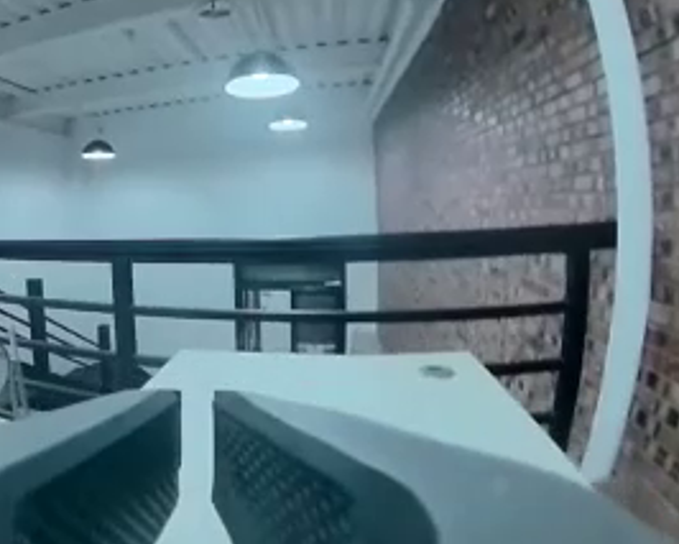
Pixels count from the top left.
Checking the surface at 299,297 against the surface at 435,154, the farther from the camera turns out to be the surface at 299,297.
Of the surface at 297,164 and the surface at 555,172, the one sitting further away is the surface at 297,164.
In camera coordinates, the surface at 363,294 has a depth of 7.09 m.
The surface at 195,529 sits 0.34 m from the camera.
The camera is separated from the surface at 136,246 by 1.08 m.
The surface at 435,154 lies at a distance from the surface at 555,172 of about 1.70 m.
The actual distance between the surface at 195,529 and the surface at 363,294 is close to 6.78 m.
